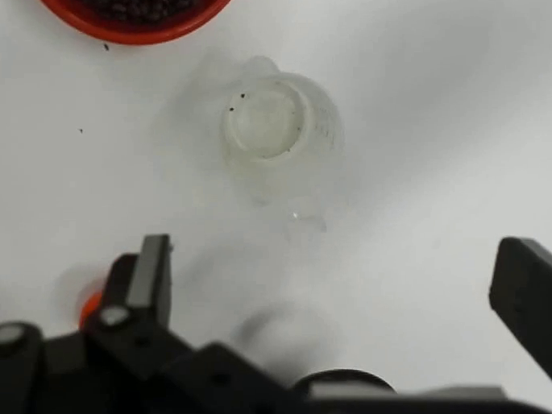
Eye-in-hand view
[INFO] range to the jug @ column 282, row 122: 46.7 cm
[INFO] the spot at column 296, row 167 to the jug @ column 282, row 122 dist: 3.8 cm
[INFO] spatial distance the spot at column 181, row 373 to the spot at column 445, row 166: 42.7 cm
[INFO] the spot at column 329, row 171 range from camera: 48.1 cm
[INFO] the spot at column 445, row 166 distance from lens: 48.8 cm
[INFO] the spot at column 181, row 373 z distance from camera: 9.2 cm
